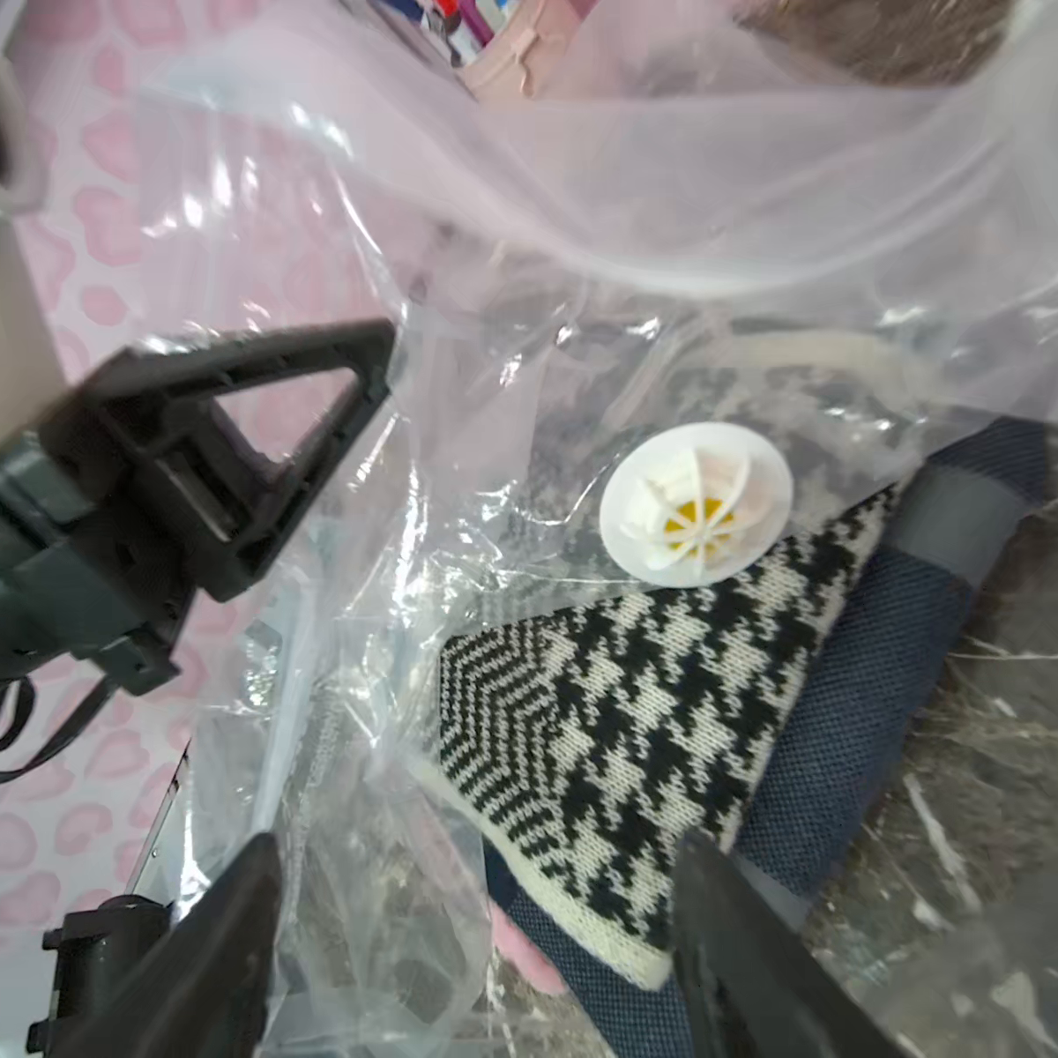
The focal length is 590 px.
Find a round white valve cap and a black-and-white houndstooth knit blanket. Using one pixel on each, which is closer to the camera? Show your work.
Round white valve cap: at (693, 516), depth ≈ 16.9 cm
Black-and-white houndstooth knit blanket: at (611, 711), depth ≈ 22.0 cm
Compare the depths: 16.9 < 22.0
Answer: round white valve cap
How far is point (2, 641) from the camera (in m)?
0.169
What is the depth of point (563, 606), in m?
0.245
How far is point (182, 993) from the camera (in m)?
0.065
